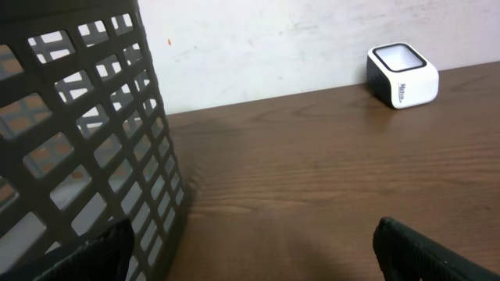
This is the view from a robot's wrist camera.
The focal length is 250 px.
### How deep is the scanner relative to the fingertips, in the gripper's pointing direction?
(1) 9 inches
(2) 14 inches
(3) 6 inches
2

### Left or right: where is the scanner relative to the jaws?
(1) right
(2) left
1

